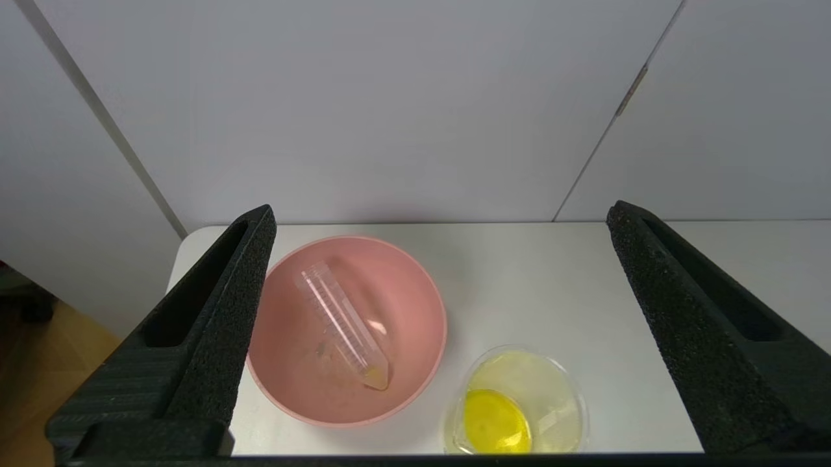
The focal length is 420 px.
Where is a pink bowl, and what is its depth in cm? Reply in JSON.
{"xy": [310, 386], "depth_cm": 34.1}
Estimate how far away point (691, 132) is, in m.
0.365
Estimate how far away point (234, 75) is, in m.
0.283
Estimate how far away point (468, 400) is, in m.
0.356
